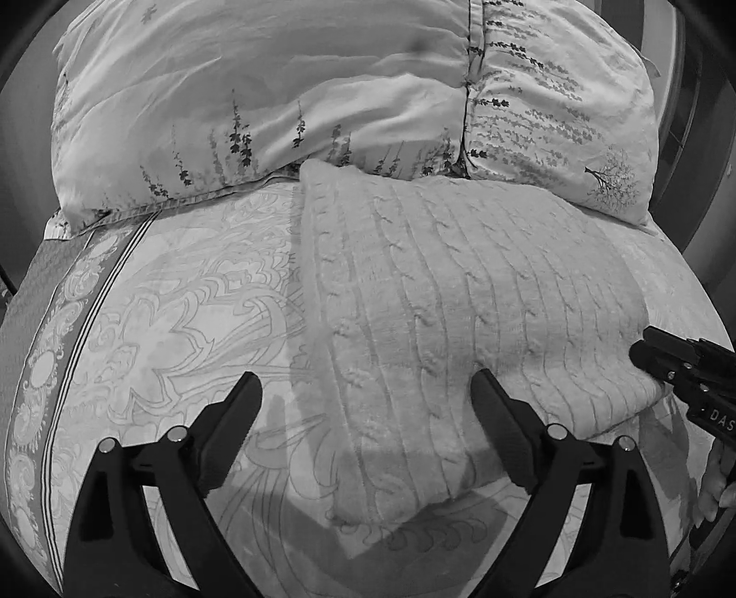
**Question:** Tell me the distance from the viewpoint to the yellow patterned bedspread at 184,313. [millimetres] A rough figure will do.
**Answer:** Approx. 156 mm.

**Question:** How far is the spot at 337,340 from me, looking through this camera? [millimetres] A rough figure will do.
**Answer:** Approx. 99 mm.

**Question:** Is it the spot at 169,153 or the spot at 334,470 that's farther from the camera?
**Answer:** The spot at 169,153.

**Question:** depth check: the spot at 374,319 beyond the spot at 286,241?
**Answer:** No.

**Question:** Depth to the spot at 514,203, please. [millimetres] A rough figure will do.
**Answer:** Approx. 176 mm.

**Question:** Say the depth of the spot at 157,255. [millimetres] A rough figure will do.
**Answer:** Approx. 192 mm.

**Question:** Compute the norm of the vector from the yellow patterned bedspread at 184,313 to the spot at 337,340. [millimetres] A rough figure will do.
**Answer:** Approx. 123 mm.

